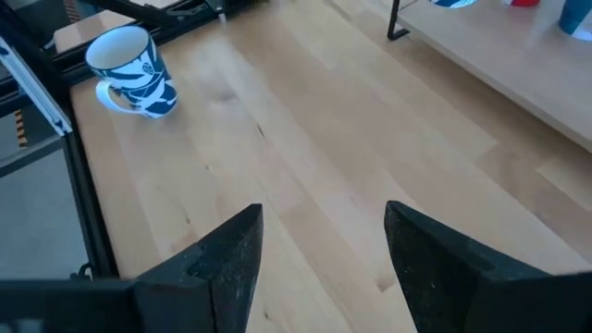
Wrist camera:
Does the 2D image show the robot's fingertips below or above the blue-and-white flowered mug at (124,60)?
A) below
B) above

A

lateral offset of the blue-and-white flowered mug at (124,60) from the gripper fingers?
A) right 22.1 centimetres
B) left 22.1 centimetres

B

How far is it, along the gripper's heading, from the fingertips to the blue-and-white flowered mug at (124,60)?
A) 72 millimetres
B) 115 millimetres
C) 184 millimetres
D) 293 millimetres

D

